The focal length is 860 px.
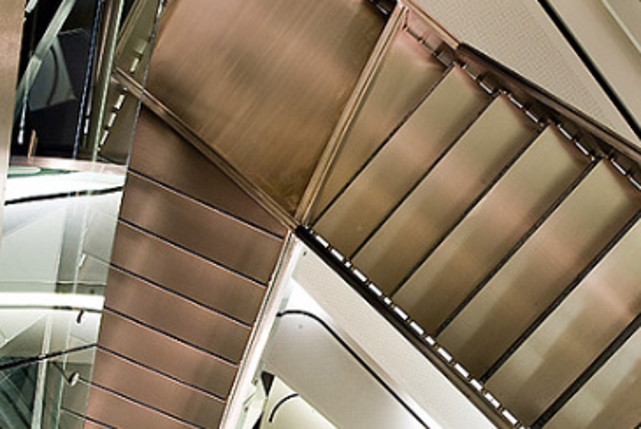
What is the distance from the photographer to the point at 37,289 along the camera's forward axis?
225 cm

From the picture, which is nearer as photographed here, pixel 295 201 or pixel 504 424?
pixel 504 424

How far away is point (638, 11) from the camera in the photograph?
564 cm

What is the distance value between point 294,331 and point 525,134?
4.70 meters

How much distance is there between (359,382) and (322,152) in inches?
172

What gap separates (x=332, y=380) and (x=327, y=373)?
92 millimetres

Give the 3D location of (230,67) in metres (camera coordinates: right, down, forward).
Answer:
(-0.50, -0.82, 4.88)

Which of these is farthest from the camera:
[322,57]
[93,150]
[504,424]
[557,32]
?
[557,32]

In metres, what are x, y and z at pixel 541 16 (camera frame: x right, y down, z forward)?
(1.48, -1.31, 5.81)

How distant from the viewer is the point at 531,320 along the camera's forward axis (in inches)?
163

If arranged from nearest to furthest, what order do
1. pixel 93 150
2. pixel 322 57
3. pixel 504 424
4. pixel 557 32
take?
pixel 93 150 → pixel 504 424 → pixel 322 57 → pixel 557 32

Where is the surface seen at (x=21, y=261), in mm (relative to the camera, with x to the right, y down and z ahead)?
(-701, 111, 2017)

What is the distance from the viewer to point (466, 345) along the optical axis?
4.19m

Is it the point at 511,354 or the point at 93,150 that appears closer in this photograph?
the point at 93,150

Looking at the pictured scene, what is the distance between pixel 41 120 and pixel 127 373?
3974 mm

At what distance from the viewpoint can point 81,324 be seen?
3.06 m

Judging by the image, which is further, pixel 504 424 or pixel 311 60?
pixel 311 60

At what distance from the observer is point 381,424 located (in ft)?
28.6

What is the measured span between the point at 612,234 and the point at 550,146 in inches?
21.5

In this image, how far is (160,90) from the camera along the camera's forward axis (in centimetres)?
495

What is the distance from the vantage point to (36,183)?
6.68 ft

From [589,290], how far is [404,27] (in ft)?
5.56

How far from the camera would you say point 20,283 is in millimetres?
2049
